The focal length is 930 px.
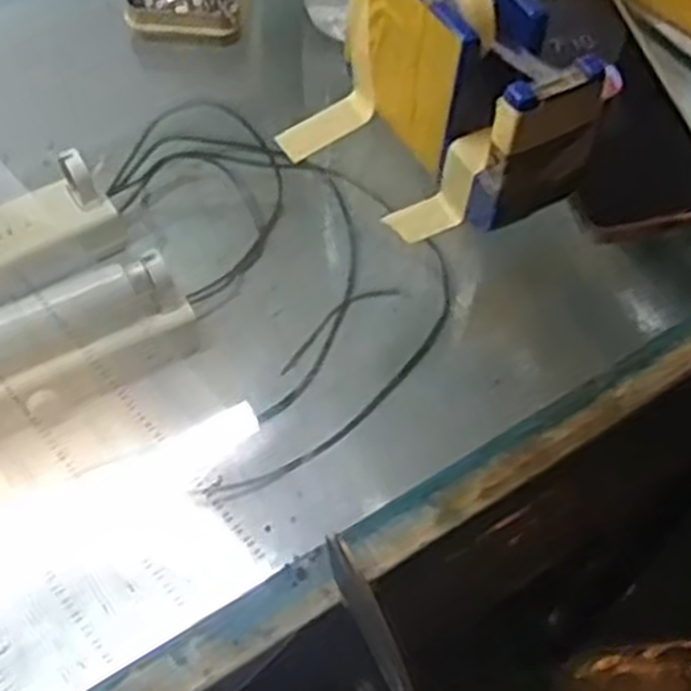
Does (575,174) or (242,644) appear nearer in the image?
(242,644)

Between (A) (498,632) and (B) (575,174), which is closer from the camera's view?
(B) (575,174)

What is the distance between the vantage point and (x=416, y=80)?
44.3cm

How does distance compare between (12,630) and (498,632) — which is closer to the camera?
(12,630)

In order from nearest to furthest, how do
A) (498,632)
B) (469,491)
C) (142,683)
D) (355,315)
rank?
(142,683) → (469,491) → (355,315) → (498,632)

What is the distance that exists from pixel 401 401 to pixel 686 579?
2.155 feet

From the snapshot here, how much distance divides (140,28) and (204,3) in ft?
0.130

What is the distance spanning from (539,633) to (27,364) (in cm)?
90.3

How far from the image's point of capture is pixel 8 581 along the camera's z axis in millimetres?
335

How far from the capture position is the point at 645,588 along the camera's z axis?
3.617 feet

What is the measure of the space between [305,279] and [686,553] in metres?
0.672

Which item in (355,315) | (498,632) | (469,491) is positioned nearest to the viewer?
(469,491)

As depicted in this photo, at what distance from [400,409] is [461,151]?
20.2cm

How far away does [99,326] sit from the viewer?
0.561 m

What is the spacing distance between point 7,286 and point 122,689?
0.352 metres

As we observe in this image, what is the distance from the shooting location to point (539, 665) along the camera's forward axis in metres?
1.137

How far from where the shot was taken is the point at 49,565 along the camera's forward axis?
1.110 ft

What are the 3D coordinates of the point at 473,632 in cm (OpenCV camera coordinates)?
(16.0, 35.7, 112.9)

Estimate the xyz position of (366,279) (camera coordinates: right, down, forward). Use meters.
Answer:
(0.014, -0.043, 0.643)

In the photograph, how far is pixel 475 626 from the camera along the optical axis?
3.705 feet

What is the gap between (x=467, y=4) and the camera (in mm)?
412

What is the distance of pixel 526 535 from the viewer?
3.728 feet

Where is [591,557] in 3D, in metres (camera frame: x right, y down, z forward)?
(0.298, 0.258, 1.109)
